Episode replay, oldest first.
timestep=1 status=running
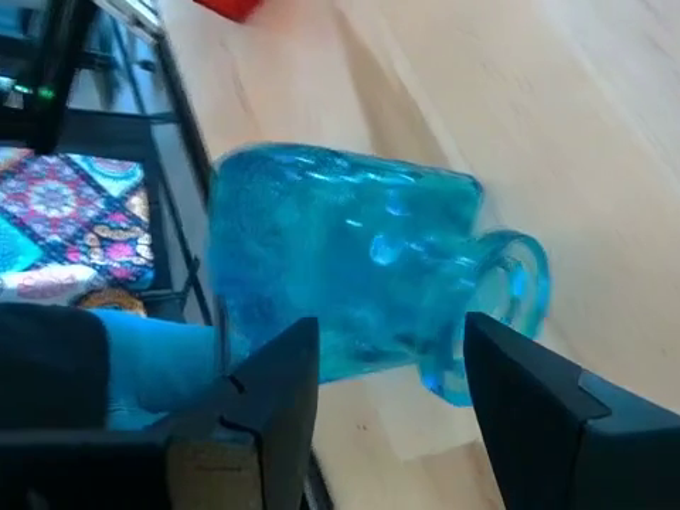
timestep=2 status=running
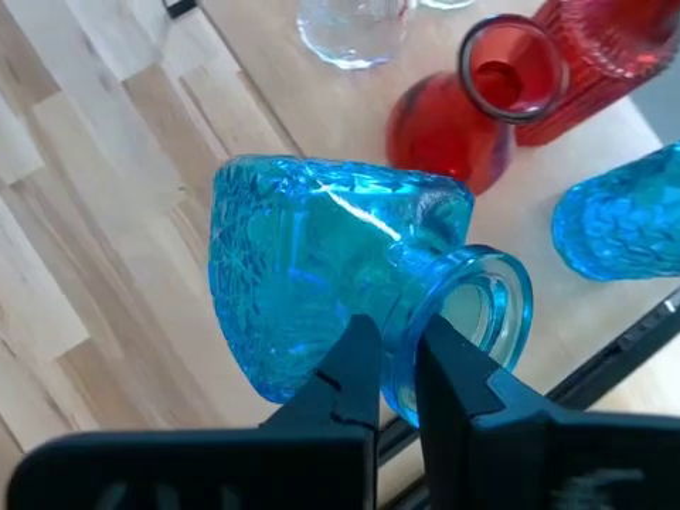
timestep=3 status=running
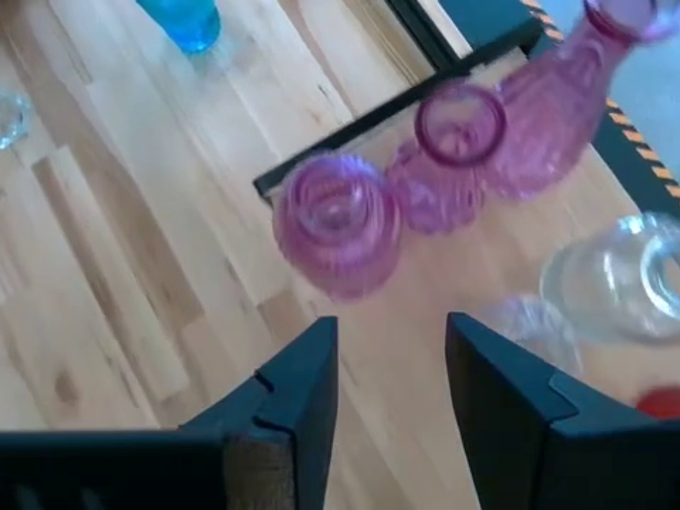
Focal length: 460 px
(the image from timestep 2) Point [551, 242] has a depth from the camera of 27.2 cm.
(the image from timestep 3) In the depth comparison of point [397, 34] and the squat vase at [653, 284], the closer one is the squat vase at [653, 284].
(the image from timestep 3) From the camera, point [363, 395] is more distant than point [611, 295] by 21.2 cm.
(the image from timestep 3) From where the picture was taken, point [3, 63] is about 49.9 cm away.
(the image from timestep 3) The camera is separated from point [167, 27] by 44.4 cm.
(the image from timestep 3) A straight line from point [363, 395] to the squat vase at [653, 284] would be 28.3 cm long.
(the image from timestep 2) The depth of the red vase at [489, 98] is 18.5 cm.
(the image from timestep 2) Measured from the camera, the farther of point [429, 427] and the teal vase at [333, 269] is the teal vase at [333, 269].
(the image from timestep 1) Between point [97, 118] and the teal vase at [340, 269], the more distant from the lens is point [97, 118].
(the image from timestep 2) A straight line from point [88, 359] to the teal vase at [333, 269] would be 33.6 cm long.
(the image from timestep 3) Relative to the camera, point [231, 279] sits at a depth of 44.6 cm.
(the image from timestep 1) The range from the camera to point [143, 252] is 191.9 cm.
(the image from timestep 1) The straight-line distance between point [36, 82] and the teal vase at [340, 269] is 49.3 cm.
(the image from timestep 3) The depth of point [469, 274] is 28.4 cm.
